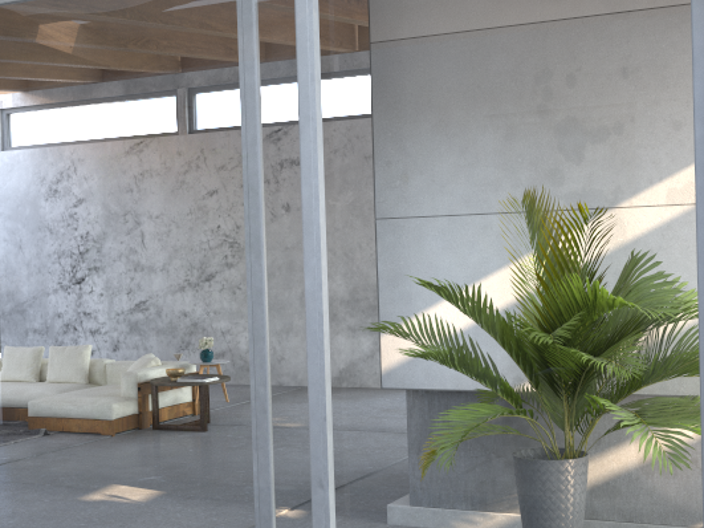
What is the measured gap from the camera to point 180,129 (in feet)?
15.6

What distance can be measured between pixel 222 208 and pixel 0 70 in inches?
51.2

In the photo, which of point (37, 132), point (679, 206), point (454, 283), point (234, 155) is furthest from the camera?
point (37, 132)

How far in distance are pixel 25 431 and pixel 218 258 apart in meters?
1.27

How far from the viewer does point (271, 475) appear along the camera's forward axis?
4.63 meters

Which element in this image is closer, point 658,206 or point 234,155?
point 658,206

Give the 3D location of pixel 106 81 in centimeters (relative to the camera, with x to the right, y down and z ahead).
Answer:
(-103, -76, 491)

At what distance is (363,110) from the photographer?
178 inches

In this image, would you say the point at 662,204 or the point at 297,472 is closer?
the point at 662,204

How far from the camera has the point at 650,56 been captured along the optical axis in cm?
405

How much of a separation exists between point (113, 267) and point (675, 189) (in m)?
2.30

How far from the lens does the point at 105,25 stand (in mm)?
4911

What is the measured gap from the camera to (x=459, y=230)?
436 centimetres

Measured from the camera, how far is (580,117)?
4156 millimetres

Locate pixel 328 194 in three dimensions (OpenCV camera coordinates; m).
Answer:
(-0.09, -0.27, 4.58)

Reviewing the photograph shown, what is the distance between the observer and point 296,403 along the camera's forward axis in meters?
4.57

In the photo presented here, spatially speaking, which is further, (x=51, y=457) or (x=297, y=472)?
(x=51, y=457)

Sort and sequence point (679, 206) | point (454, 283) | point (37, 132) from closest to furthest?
point (679, 206) < point (454, 283) < point (37, 132)

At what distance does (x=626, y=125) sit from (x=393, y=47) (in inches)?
36.6

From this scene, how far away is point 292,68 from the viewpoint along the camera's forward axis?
4537mm

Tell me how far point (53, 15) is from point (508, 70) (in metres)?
2.03

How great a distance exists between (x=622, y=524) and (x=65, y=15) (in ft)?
10.0

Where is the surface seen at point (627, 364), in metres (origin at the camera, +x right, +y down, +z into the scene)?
(0.95, 0.35, 4.10)
